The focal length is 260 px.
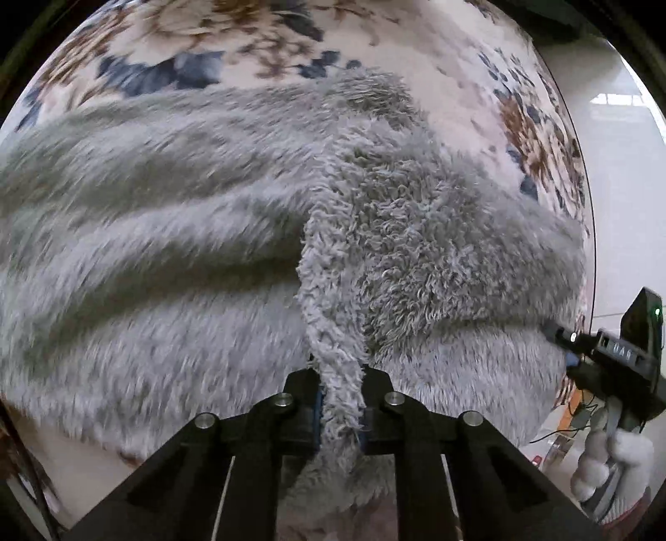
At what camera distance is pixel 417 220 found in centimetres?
10.9

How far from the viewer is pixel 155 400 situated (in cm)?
8.4

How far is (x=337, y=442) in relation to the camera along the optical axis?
8.0 cm

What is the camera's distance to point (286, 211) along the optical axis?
10.6 centimetres

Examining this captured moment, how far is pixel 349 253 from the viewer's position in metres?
0.102

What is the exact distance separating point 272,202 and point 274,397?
78 millimetres

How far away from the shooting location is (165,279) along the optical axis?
0.320 feet

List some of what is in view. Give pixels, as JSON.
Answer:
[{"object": "pants", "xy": [125, 250]}, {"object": "floor", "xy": [620, 199]}]

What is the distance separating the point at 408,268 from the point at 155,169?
0.137 meters

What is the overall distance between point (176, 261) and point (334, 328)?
0.074 metres

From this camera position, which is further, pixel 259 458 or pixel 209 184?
pixel 209 184

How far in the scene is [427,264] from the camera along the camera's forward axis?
0.109 m

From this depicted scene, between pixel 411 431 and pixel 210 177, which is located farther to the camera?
pixel 210 177

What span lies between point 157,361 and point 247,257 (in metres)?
0.064

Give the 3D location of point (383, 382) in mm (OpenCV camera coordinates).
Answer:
(19, 36, 87)

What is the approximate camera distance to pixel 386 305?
106 mm

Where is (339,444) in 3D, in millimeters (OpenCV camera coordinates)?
(2, 59, 80)
